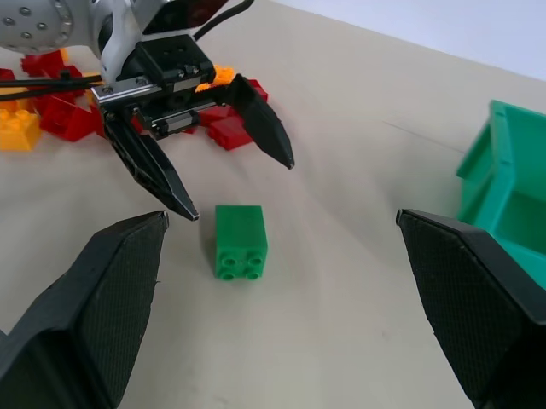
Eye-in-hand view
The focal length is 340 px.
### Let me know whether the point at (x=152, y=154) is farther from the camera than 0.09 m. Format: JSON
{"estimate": true}

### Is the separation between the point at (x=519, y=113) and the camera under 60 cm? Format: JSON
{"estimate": true}

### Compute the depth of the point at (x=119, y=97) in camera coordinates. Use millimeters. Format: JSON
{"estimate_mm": 181}

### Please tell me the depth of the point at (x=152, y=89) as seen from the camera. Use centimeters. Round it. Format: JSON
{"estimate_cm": 19}

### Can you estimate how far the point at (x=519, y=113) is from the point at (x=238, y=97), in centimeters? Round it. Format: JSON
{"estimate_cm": 25}

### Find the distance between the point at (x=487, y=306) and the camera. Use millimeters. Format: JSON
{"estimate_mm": 63}

